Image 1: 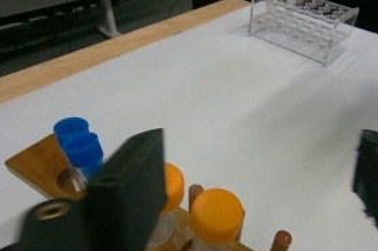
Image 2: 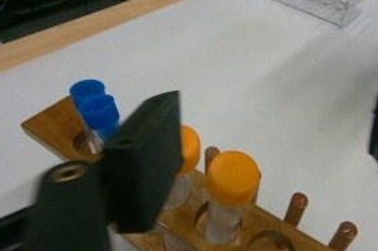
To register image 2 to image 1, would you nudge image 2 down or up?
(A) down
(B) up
(A)
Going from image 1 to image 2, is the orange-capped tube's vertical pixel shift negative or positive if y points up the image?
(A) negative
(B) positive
(B)
